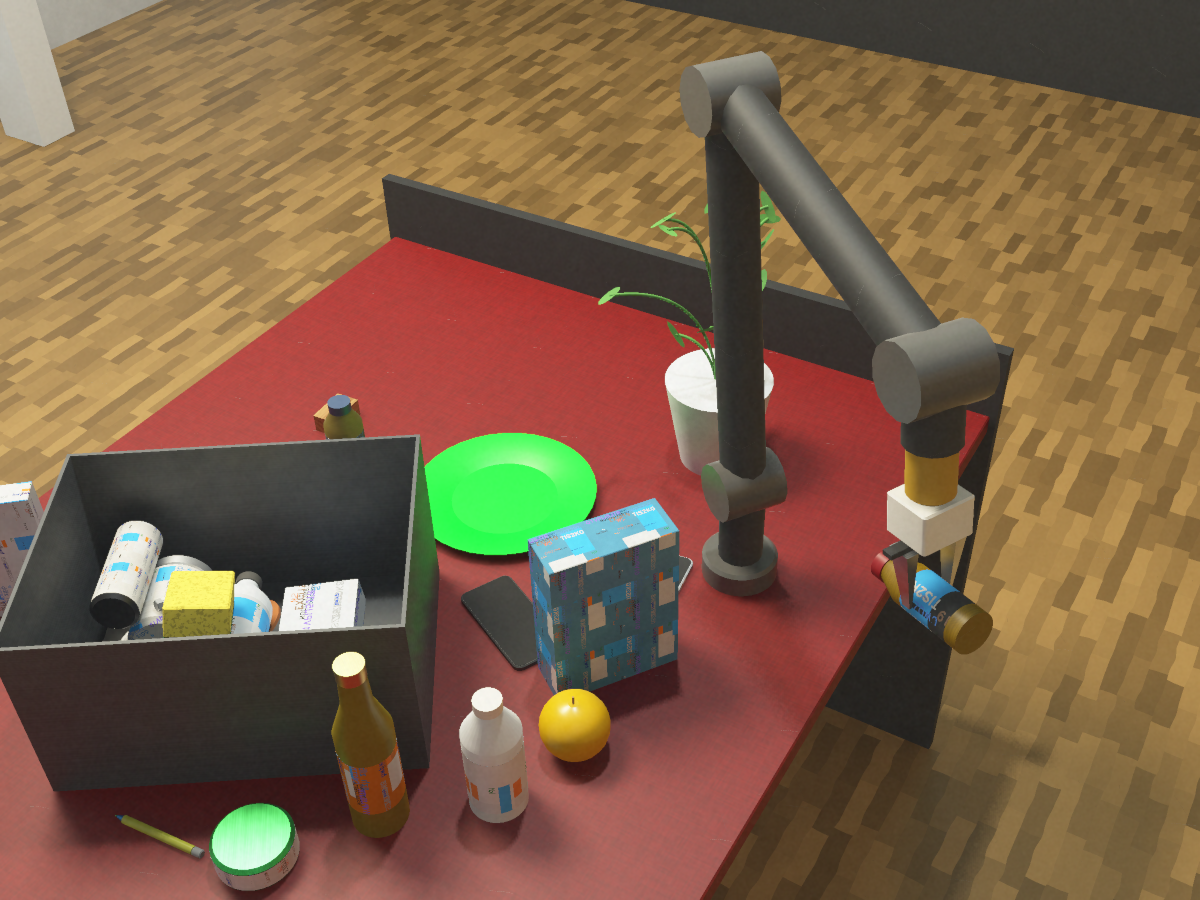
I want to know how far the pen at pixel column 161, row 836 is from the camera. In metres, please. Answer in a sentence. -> The depth of the pen at pixel column 161, row 836 is 1.36 m.
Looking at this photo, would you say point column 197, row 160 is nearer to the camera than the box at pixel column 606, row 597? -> no
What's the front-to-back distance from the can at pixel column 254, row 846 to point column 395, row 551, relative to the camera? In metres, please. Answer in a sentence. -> Behind the can at pixel column 254, row 846, at a greater camera distance, sits point column 395, row 551, by 0.31 m.
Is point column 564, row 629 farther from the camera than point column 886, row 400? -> yes
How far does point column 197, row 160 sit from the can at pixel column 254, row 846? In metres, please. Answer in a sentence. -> The distance separating the can at pixel column 254, row 846 and point column 197, row 160 is roughly 3.25 m.
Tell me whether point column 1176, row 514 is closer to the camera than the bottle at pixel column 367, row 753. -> no
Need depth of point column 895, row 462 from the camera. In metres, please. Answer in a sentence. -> The camera depth at point column 895, row 462 is 1.80 m.
